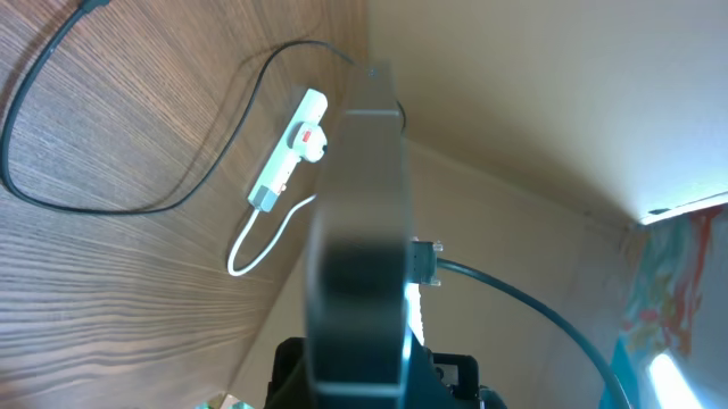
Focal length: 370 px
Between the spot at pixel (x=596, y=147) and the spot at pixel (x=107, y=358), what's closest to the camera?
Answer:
spot at pixel (x=107, y=358)
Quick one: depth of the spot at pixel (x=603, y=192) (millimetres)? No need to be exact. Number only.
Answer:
862
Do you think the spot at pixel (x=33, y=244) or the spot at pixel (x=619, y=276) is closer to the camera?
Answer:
spot at pixel (x=33, y=244)
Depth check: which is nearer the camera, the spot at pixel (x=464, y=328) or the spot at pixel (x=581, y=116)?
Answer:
spot at pixel (x=581, y=116)
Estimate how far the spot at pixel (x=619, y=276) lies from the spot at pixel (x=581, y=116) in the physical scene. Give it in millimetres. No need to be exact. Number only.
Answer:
477
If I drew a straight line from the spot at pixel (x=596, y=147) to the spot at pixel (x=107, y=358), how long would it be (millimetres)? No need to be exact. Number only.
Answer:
852
